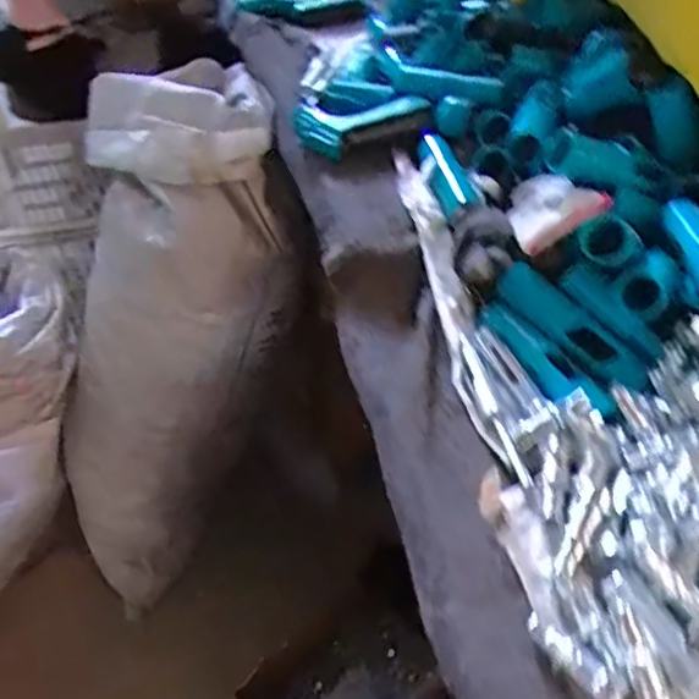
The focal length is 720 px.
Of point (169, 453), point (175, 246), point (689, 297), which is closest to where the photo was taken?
point (689, 297)

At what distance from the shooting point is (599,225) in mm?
469

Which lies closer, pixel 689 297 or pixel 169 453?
pixel 689 297

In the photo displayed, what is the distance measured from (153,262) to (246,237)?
108mm

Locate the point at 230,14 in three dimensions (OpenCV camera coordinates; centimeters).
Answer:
(-19.7, -55.5, 119.0)

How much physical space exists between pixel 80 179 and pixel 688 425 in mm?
1424

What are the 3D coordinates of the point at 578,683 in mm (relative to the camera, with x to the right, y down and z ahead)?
(109, 159, 341)

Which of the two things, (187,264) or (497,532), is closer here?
(497,532)

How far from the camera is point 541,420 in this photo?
45.4cm

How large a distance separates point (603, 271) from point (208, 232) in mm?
413

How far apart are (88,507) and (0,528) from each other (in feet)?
0.350

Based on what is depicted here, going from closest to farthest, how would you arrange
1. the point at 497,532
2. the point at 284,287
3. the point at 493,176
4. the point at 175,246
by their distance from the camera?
the point at 497,532, the point at 493,176, the point at 175,246, the point at 284,287

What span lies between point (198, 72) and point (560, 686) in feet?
2.790

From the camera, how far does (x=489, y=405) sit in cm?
48.1

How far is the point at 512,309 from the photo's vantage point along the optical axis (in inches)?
19.94

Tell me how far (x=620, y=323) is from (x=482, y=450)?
12.2 centimetres

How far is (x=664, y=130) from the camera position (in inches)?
22.58

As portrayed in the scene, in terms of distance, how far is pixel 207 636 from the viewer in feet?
3.208

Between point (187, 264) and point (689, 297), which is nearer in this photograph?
point (689, 297)

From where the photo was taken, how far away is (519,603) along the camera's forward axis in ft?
1.276

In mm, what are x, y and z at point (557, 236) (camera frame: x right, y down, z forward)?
(148, -80, 510)

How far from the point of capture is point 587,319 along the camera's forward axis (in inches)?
19.69

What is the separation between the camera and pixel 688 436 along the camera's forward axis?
428mm
